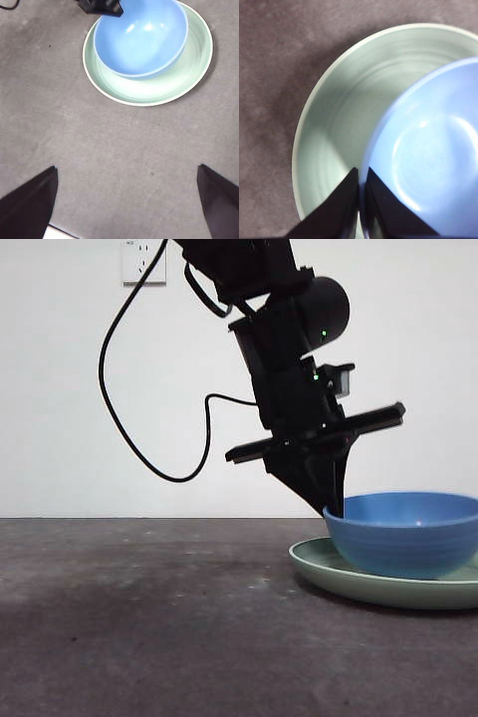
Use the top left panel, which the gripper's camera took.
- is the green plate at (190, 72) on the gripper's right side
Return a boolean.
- true
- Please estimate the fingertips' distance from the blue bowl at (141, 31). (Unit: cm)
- approx. 37.6 cm
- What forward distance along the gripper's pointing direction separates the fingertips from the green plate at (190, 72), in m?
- approx. 0.312 m
